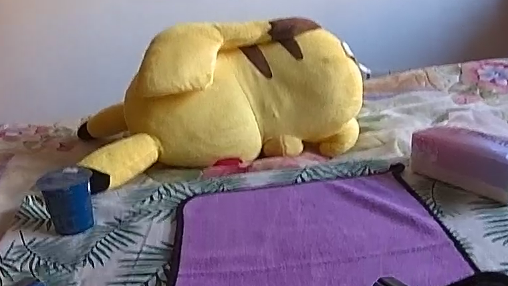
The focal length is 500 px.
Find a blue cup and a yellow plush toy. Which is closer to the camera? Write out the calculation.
Blue cup: at (67, 200), depth ≈ 53.9 cm
Yellow plush toy: at (241, 104), depth ≈ 73.2 cm
Comparison: 53.9 < 73.2
Closer: blue cup
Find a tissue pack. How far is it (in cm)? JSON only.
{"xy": [474, 164], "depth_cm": 52.3}
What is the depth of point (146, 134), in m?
0.723
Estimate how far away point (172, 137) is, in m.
0.717
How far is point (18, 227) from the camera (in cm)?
56.8
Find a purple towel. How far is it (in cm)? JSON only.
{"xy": [313, 238], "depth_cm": 48.6}
